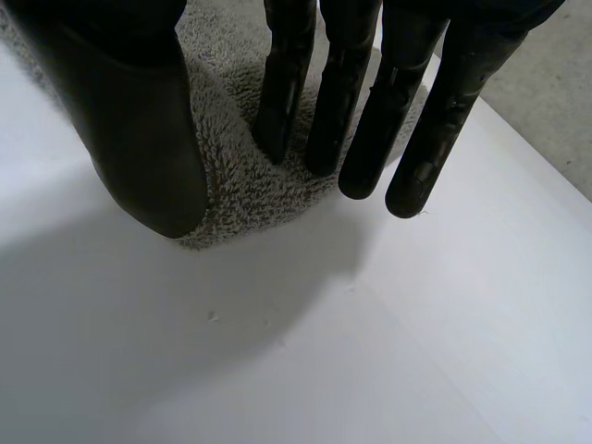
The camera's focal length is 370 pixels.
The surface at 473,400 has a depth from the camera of 284 mm.
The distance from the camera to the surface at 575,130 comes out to 529 mm.
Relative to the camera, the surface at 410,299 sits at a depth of 307 mm.
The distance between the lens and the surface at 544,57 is 522 mm.
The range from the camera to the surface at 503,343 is 326 mm.
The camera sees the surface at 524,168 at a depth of 510 mm.
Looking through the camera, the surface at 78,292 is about 211 mm away.
